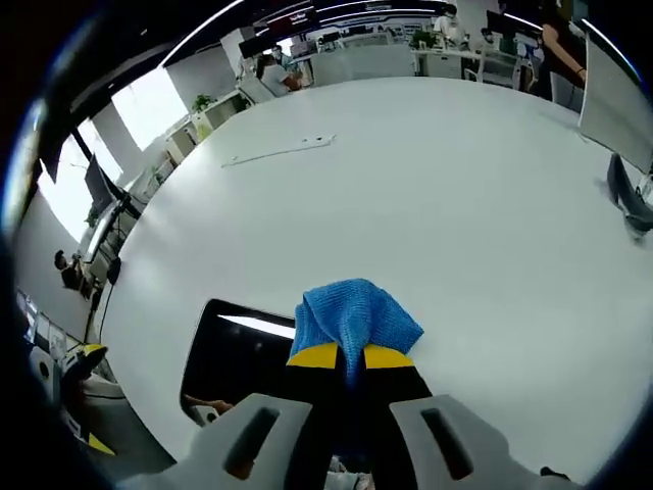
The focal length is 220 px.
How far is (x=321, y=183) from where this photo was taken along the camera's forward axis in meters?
0.311

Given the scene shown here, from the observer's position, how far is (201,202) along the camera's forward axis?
39.6cm

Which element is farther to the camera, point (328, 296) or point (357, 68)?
point (357, 68)

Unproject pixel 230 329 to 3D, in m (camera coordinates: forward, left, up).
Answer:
(0.204, 0.119, -0.089)

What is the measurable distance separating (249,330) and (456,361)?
0.199 metres

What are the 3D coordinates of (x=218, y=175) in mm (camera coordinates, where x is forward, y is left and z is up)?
(450, 293, 182)

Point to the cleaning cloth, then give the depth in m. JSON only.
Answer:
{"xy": [354, 315], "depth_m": 0.099}

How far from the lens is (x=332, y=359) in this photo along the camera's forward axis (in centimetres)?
8.4

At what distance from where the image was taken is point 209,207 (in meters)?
0.369

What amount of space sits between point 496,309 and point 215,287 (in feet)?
1.055

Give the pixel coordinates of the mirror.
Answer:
(244,351)

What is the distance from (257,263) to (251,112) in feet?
3.032

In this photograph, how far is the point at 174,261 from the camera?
1.006ft

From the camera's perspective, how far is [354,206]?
266 mm

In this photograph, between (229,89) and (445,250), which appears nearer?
(445,250)

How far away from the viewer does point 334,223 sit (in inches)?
10.20

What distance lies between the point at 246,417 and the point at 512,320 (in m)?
0.214

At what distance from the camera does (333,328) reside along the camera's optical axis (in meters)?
0.099

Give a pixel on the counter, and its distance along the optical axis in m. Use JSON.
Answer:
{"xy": [429, 204], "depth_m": 0.241}
